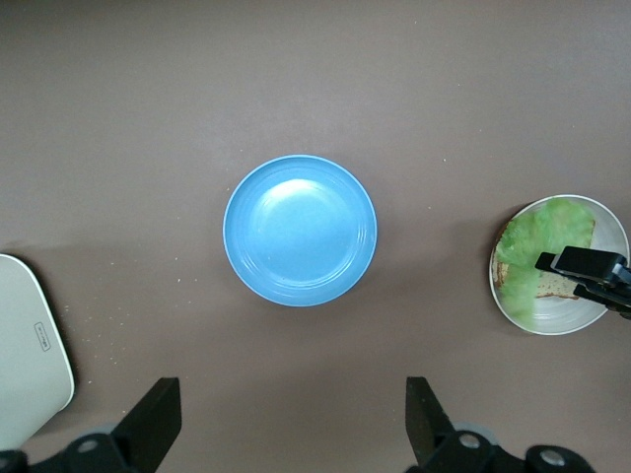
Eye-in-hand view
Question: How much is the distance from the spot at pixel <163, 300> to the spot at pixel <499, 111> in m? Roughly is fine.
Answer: 0.52

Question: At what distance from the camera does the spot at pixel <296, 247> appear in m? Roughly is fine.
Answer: 0.51

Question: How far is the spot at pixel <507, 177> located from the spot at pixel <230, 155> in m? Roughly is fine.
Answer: 0.37

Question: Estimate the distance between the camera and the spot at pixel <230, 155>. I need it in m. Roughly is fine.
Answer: 0.50

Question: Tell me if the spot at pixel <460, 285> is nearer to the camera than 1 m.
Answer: yes

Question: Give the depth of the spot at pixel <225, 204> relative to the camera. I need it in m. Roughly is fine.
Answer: 0.51

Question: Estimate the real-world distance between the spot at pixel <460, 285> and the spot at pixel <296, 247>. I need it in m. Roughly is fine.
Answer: 0.24

